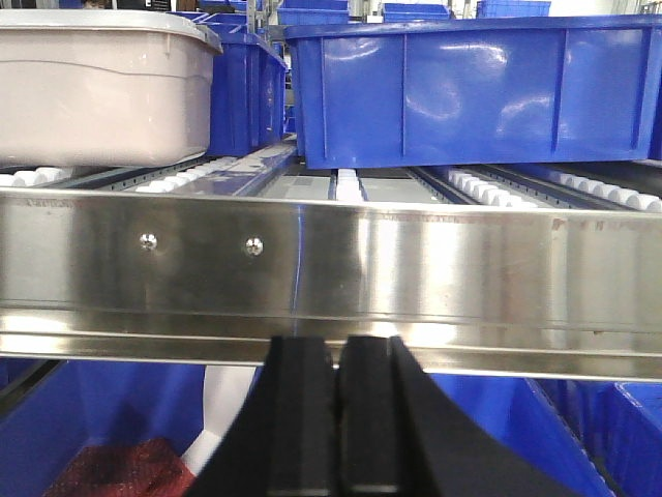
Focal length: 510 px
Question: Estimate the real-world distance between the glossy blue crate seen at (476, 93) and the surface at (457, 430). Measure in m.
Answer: ~0.587 m.

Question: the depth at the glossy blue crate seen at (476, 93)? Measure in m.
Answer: ~0.610 m.

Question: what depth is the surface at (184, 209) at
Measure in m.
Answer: ~0.264 m.

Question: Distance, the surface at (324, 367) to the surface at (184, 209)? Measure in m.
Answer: ~0.187 m.

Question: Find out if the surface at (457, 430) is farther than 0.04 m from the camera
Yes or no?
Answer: Yes.

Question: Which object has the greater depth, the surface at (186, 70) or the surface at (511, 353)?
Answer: The surface at (186, 70).

